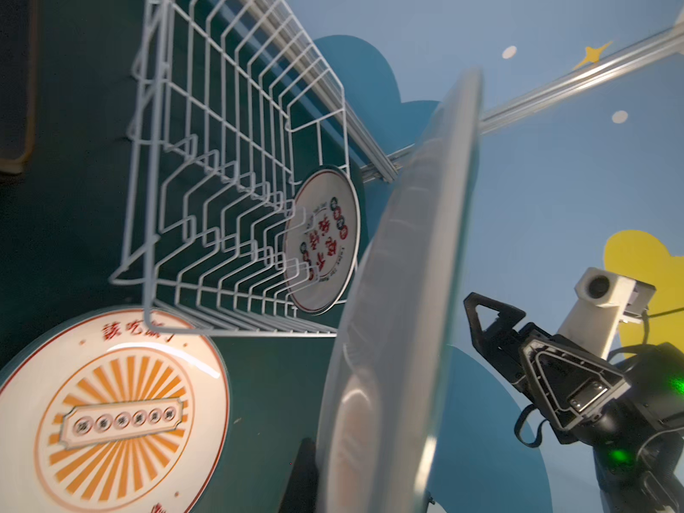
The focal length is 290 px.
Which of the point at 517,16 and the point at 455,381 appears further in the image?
the point at 455,381

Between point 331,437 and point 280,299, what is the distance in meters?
0.39

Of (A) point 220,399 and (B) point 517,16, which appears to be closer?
(A) point 220,399

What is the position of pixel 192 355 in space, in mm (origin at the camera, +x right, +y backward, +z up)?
(-160, -291, -100)

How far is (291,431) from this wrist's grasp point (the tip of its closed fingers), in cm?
39.1

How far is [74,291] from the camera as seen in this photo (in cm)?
23.2

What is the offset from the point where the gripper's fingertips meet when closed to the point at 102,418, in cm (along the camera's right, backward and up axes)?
(-19.7, -13.1, -6.8)

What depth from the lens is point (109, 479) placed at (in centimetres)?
21.3

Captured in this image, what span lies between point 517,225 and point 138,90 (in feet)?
2.57

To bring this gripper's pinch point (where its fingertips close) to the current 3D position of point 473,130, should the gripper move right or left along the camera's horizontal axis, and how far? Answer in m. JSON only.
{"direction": "right", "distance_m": 0.043}

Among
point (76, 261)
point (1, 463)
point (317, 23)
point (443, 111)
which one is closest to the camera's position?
point (443, 111)

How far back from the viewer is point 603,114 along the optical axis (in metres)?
0.71

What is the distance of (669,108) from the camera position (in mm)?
658

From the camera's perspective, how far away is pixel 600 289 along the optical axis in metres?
0.29

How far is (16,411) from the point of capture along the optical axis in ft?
0.57

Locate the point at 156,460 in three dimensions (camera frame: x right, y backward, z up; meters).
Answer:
(-0.176, -0.246, -0.180)

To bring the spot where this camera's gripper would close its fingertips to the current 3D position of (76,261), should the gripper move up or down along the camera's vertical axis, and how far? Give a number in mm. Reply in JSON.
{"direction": "up", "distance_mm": 55}

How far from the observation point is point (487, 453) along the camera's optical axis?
2.194ft

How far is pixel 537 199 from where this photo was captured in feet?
2.40

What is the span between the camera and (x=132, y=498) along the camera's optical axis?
0.733 ft

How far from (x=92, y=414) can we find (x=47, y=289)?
102mm

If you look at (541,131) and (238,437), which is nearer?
(238,437)

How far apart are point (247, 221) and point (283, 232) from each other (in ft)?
0.20

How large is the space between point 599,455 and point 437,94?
2.282 feet

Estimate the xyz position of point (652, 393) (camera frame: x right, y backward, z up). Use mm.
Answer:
(300, -283, -124)

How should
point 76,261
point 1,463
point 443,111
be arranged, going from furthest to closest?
point 76,261 → point 1,463 → point 443,111

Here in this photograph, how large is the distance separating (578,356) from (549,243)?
54.7 cm
